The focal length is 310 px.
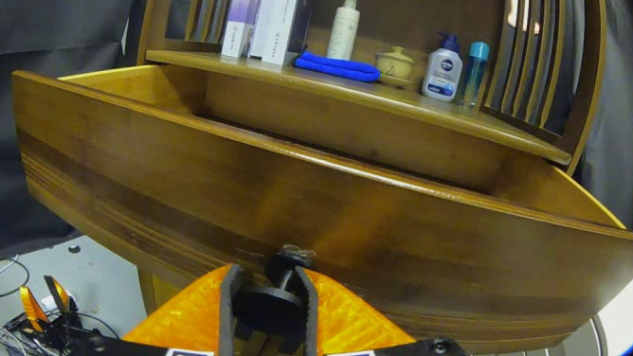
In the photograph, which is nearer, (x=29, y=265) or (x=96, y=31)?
(x=29, y=265)

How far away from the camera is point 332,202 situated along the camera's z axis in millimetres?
138

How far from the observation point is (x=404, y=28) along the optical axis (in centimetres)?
54.2

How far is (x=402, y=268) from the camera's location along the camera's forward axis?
14.7 centimetres

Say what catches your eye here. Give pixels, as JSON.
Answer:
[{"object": "dark knob", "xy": [280, 277]}]

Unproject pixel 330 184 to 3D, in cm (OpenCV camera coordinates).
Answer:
(0.6, 0.3, 13.4)

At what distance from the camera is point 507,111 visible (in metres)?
0.460

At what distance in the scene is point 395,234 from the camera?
5.49 inches

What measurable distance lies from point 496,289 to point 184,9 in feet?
3.139

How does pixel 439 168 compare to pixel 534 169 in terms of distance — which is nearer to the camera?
pixel 534 169

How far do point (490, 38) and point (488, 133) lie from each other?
1.359 ft

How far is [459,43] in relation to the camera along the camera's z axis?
1.746ft

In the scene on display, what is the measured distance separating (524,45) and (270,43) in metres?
0.434

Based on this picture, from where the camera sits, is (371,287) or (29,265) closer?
(371,287)

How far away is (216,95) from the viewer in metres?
0.430

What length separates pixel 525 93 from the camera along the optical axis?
401 millimetres

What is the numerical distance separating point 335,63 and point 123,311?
75.8 cm

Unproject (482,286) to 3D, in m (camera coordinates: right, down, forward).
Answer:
(0.096, 0.072, 0.148)
